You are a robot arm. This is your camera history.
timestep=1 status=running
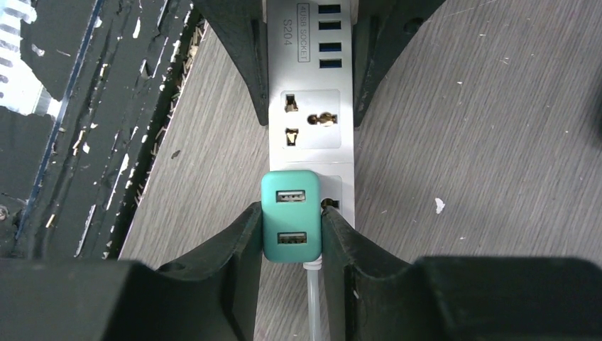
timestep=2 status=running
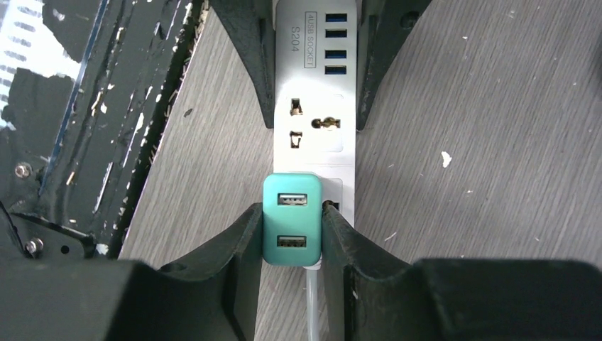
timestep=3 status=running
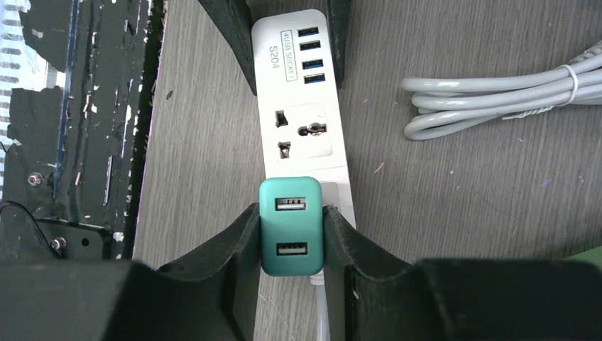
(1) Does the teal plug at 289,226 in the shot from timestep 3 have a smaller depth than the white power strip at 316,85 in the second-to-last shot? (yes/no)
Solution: Yes
